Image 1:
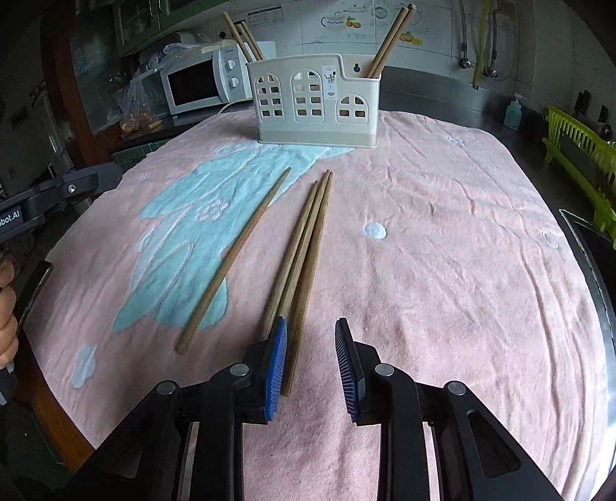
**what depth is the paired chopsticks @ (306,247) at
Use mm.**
roughly 198 millimetres

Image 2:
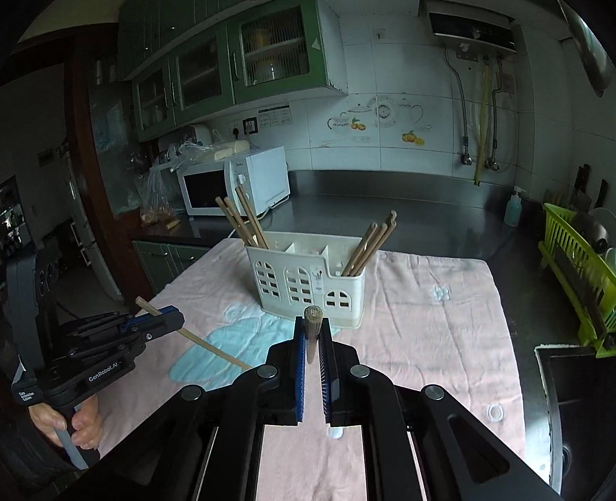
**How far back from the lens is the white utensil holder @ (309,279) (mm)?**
roughly 375 millimetres

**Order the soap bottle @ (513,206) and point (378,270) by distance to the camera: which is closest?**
point (378,270)

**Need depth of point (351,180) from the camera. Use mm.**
roughly 1092 millimetres

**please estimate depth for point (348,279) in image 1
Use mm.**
roughly 174 millimetres

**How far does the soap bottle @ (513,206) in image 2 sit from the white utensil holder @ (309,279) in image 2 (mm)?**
roughly 896 millimetres

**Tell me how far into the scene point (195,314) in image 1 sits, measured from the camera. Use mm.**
roughly 162 millimetres

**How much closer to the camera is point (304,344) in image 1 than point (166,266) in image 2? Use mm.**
932 millimetres

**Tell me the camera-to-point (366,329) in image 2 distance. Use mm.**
roughly 394 millimetres

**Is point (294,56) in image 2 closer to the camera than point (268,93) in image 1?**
no

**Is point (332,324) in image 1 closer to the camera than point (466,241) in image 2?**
yes

